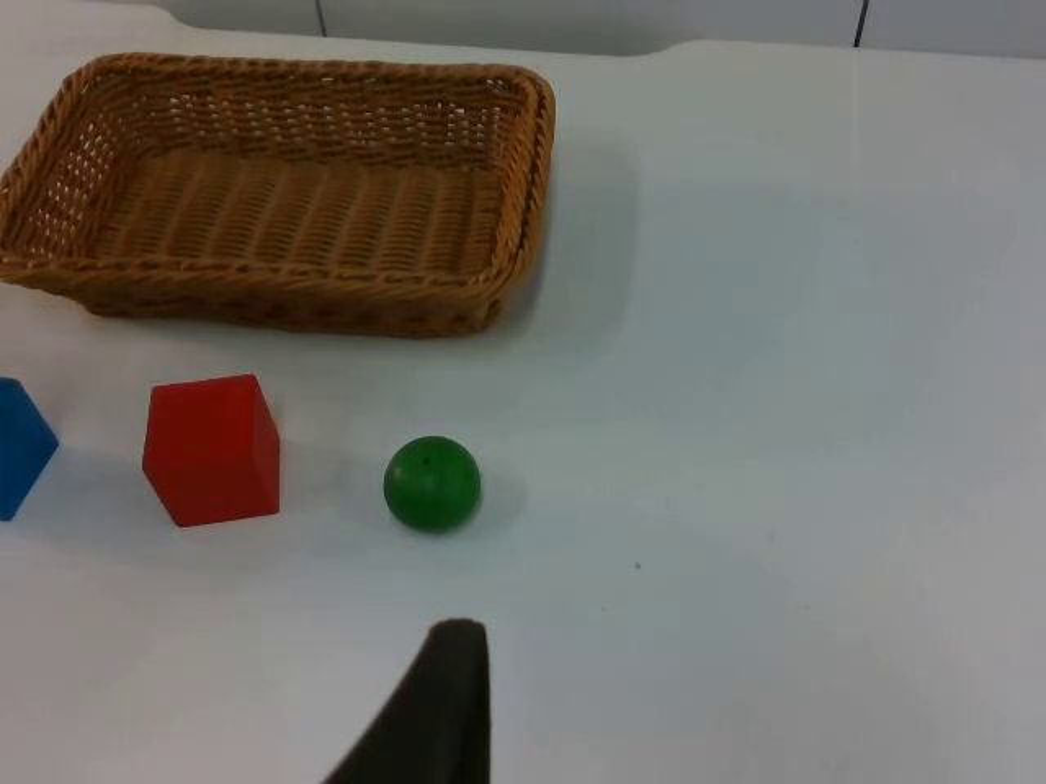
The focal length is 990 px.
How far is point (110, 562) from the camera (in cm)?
46.0
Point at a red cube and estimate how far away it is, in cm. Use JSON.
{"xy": [211, 451], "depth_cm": 43.4}
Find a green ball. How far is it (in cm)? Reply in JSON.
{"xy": [432, 481], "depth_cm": 43.7}
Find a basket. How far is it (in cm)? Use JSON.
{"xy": [278, 198], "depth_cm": 60.5}
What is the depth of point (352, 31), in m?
0.787
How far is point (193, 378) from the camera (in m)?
0.532
